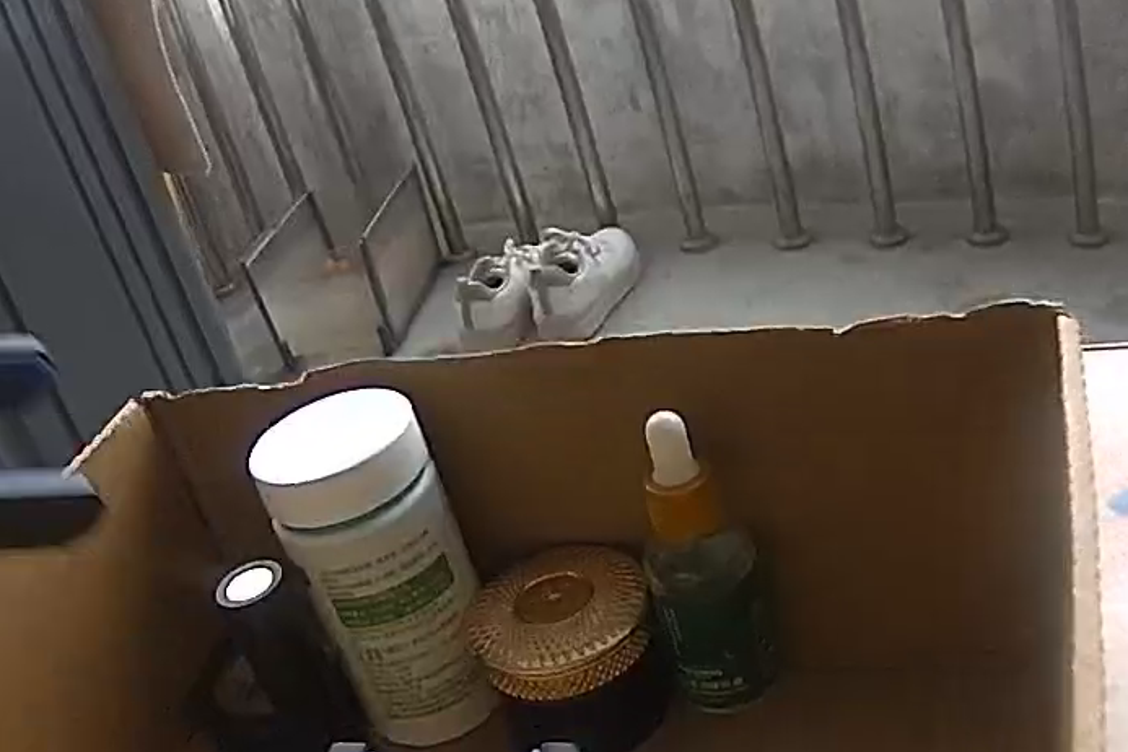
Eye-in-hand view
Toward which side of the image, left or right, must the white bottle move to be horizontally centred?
right
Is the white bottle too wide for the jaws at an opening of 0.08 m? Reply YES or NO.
NO
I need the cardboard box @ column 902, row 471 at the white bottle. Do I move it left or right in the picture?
left
